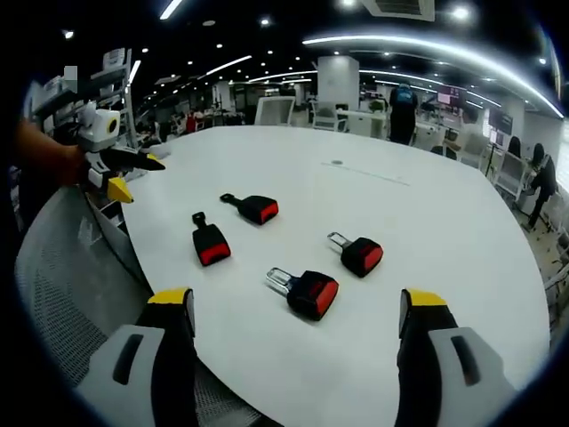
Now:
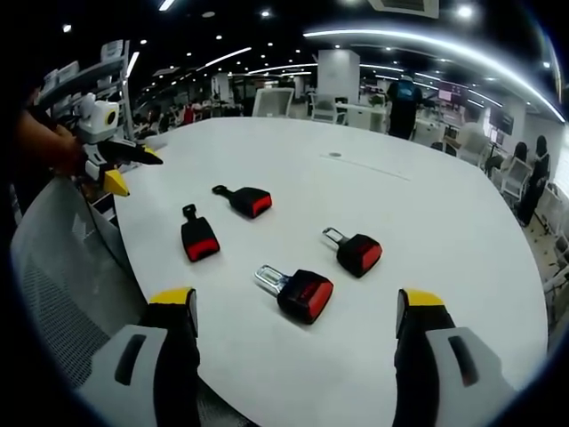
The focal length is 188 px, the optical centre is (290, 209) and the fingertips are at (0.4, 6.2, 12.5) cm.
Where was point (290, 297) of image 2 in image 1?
[298, 296]
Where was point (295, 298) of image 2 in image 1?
[303, 297]
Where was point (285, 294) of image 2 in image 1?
[294, 293]
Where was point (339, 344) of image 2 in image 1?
[344, 339]
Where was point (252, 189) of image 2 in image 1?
[260, 197]
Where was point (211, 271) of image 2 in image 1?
[223, 274]
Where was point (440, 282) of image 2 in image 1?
[440, 282]
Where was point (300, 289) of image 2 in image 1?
[307, 288]
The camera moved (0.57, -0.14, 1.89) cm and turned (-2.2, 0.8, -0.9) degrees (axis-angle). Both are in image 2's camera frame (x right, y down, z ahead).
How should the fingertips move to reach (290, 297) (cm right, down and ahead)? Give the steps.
Same point in image 1: (298, 296)
Lens distortion: small
With the camera's turn undone = (298, 296) rotated by (2.2, -0.8, 0.9) degrees = (294, 287)
Parallax in y = 287 - 297 = -10 px
Pixels from centre = 287 - 209 = 78 px
Depth = (focal length × move down - pixels from centre × move ahead) / parallax = (188 × (-0.14) - 78 × 1.89) / (-10) = (-26.32 - 147.42) / (-10) = -173.74 / (-10) = 17.4 cm
Right of the camera ≈ 0.0 cm
Down from the camera ≈ 8.9 cm
From the fingertips = (right, down, depth) - fingertips = (0.0, 8.9, 17.4) - (0.4, 6.2, 12.5) = (-0.4, 2.7, 4.9) cm
Between the fingers? no
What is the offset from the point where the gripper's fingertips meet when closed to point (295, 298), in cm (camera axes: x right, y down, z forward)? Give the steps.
Same point in image 1: (303, 297)
Lens distortion: too large to triangulate
Estimated depth ≈ 17.2 cm
Right of the camera ≈ 0.5 cm
Down from the camera ≈ 8.9 cm
From the fingertips = (right, down, depth) - fingertips = (0.5, 8.9, 17.2) - (0.4, 6.2, 12.5) = (0.1, 2.7, 4.7) cm
Between the fingers? no
